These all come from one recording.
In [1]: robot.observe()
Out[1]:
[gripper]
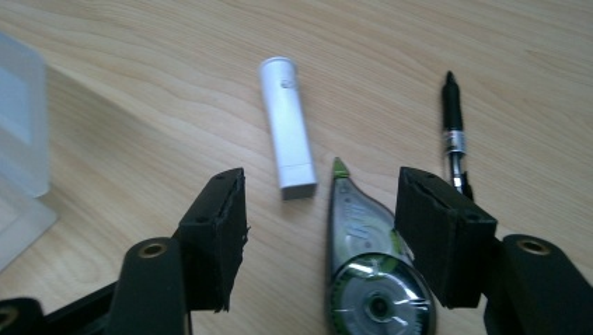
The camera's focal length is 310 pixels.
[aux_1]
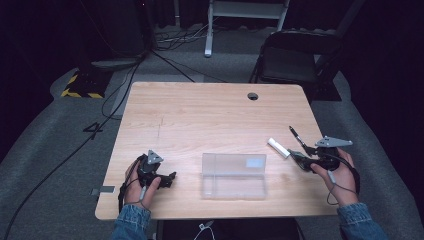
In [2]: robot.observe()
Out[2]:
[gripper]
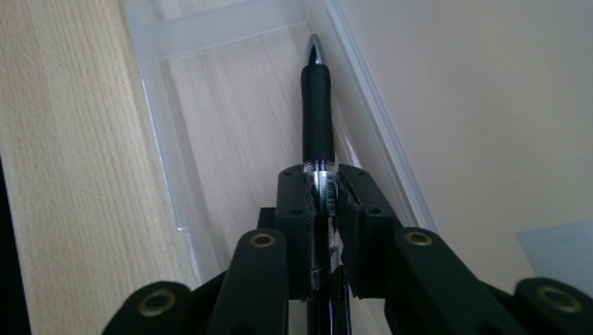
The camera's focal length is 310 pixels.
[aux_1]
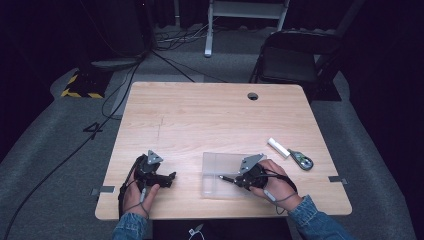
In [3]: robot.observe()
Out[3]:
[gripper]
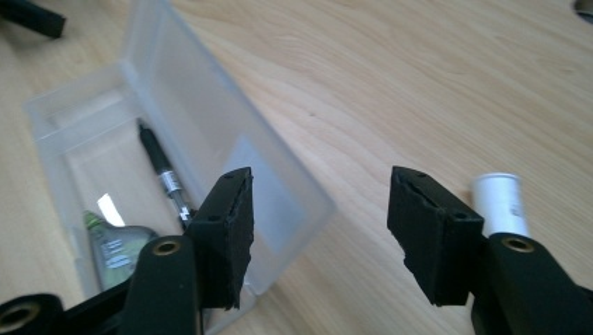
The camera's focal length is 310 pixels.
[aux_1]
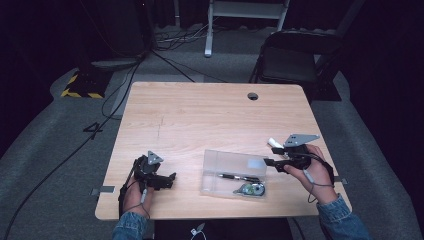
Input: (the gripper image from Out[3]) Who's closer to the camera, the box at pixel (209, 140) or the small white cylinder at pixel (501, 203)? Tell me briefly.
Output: The small white cylinder is nearer.
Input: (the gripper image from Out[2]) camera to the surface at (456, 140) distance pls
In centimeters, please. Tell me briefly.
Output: It's roughly 12.5 cm from the lens.
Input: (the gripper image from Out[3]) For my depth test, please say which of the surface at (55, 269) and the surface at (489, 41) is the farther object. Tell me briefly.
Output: It would be the surface at (489, 41).
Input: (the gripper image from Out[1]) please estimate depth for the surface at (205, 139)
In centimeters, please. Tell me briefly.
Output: 19.1 cm from the camera.
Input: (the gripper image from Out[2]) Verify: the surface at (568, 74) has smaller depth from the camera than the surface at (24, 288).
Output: nope
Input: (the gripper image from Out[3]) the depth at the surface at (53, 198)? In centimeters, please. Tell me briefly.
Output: About 20.1 cm.
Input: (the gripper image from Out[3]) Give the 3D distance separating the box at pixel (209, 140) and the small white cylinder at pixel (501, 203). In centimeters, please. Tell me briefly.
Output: The distance is about 18.9 cm.
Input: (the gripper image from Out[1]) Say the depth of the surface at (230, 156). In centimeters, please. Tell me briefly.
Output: 18.5 cm, roughly.
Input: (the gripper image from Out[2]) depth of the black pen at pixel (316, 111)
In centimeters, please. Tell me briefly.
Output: The camera is 9.6 cm from the black pen at pixel (316, 111).
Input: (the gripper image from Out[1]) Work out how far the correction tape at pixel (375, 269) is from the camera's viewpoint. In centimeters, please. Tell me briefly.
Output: It's about 13.8 cm away.
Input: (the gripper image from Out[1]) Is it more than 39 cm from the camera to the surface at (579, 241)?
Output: nope
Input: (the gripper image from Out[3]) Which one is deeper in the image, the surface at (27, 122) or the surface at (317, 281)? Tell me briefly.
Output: the surface at (27, 122)
